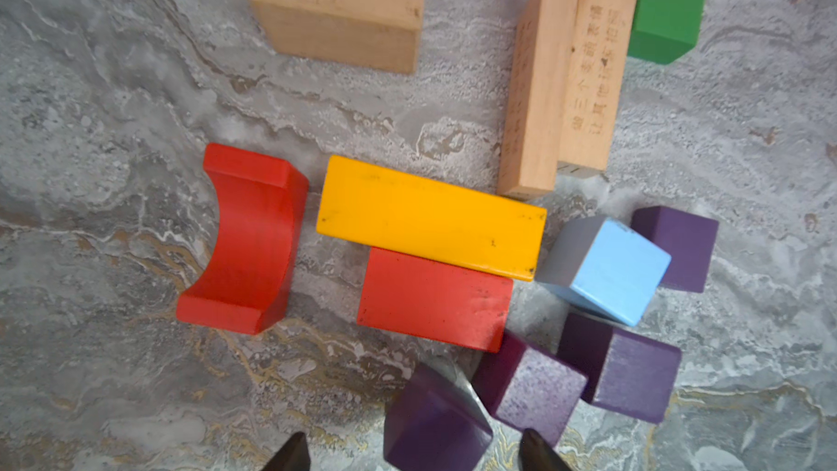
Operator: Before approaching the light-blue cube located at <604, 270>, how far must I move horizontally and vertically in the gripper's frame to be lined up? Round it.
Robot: right: 7 cm, up: 4 cm
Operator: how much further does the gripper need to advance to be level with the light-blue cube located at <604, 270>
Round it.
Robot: 4 cm
